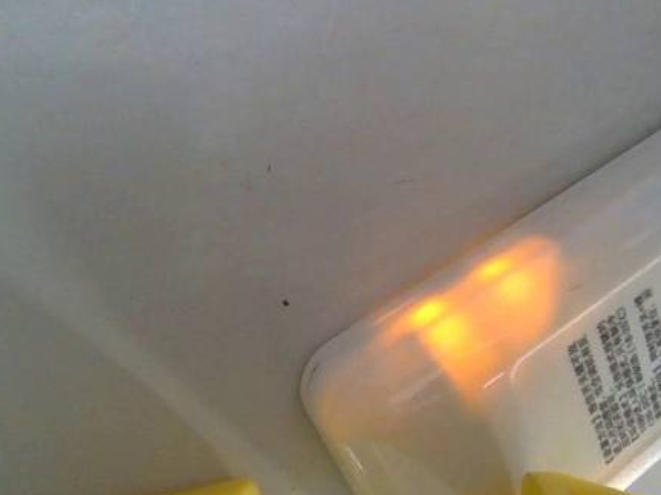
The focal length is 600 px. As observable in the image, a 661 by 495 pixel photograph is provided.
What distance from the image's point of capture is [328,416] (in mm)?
83

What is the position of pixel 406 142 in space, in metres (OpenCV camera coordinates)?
(0.012, -0.016, 0.093)

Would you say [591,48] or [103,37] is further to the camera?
[591,48]

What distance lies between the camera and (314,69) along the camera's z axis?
86mm

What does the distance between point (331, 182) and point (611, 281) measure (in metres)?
0.046

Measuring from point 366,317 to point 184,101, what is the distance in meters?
0.041

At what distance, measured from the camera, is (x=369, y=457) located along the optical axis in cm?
8.1

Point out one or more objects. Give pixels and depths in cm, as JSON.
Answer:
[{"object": "orange glow", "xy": [491, 303], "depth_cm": 8.6}, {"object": "printed label", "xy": [628, 378], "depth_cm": 9.4}]

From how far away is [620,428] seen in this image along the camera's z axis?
9.6 centimetres

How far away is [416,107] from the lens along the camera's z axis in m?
0.093

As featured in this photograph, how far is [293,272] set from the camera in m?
0.089

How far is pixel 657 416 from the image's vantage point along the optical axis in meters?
0.099

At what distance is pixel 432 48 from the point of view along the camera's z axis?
9.2 cm

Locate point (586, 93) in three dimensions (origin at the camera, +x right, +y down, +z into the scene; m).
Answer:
(0.045, -0.027, 0.104)

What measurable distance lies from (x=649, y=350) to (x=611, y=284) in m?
0.015

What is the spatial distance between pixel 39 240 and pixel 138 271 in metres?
0.012

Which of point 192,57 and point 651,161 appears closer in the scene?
point 192,57
